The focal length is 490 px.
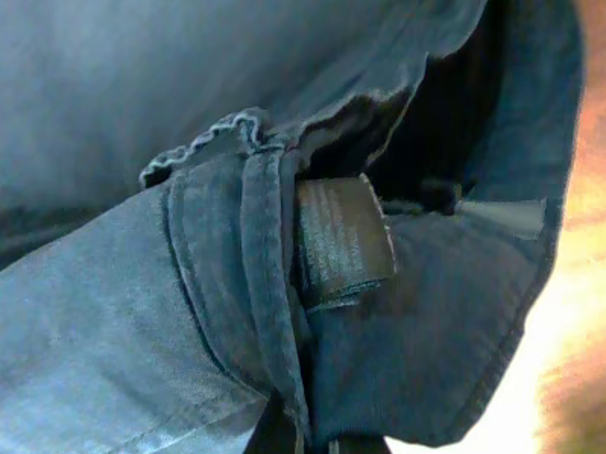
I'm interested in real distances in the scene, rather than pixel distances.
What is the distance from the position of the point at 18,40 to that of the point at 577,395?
0.45 m

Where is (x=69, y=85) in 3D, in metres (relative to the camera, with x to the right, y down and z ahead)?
(-0.168, -0.102, 0.359)

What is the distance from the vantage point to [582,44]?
0.851 feet

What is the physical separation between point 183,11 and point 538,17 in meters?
0.21

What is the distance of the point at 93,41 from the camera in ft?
1.14

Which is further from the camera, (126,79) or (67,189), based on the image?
(67,189)

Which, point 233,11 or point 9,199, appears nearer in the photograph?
point 233,11

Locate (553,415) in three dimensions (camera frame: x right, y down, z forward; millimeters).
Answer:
(142, 107, 272)

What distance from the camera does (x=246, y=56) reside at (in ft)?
1.01

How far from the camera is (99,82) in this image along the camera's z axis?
34.9 centimetres

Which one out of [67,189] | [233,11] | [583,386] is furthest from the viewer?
[67,189]

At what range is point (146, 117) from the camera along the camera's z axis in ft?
1.11

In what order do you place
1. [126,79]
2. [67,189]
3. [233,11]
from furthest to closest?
[67,189] > [126,79] > [233,11]

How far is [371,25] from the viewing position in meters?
0.28

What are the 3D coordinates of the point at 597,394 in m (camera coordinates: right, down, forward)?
(0.163, 0.092, 0.265)

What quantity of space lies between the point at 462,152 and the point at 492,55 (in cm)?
5.3

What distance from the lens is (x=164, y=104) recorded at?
33.1cm

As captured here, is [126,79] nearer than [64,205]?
Yes

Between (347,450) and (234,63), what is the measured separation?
28.2 centimetres

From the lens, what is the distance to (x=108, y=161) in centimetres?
35.3

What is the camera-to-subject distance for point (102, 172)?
0.36 metres

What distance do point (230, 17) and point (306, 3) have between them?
1.96 inches

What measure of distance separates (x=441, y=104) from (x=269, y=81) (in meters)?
0.11
